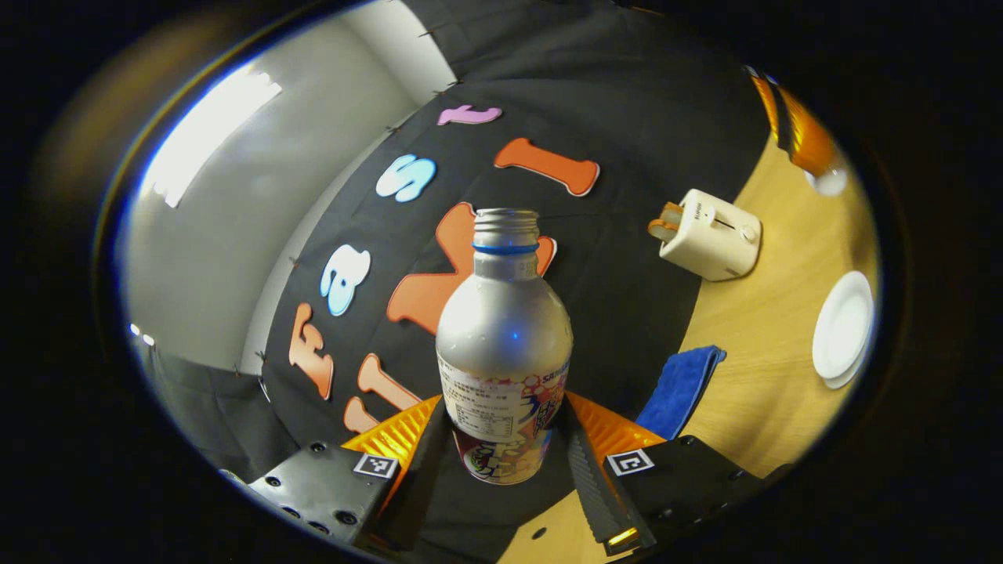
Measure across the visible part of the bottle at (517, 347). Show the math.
Real size ≈ 5.4 cm
Opposite edges: (437, 334), (569, 357)
Apparent size = √((569 − 437)² + (357 − 334)²) = 134 px
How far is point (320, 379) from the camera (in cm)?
65.4
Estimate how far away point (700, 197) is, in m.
0.345
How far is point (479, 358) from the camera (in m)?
0.086
